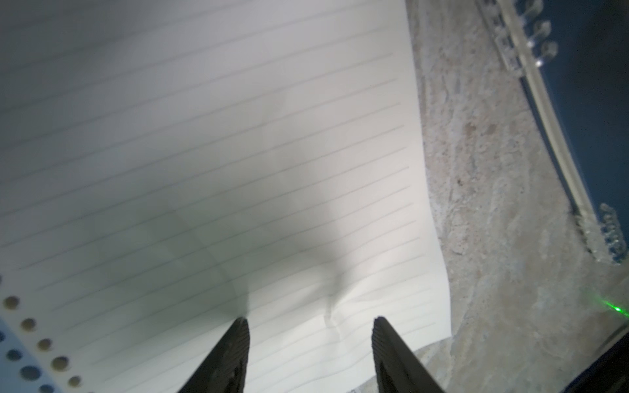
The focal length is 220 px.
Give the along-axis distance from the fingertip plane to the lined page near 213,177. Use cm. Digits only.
2.0
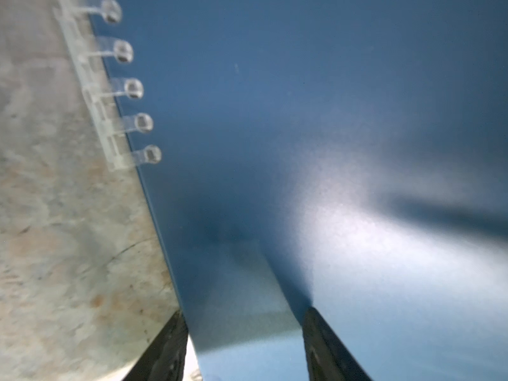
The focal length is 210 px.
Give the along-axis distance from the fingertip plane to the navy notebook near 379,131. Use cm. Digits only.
1.0
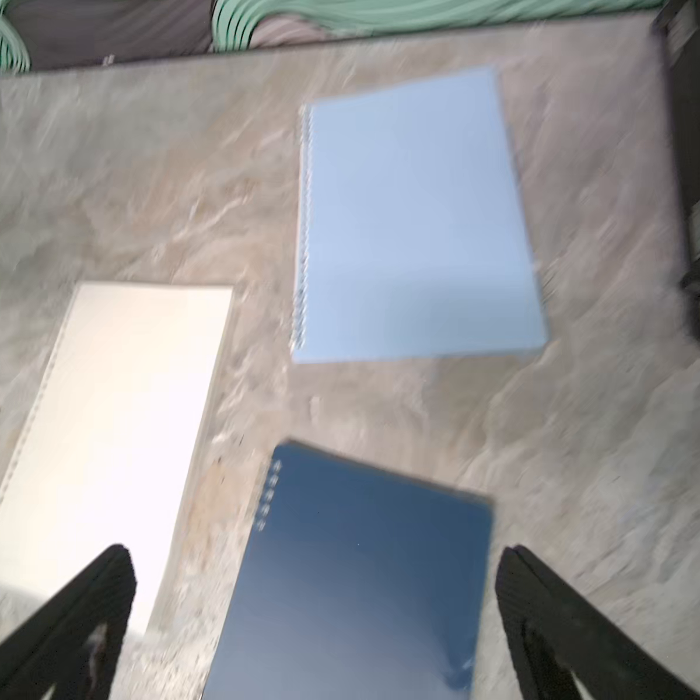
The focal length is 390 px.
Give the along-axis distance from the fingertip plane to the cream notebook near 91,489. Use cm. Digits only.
17.8
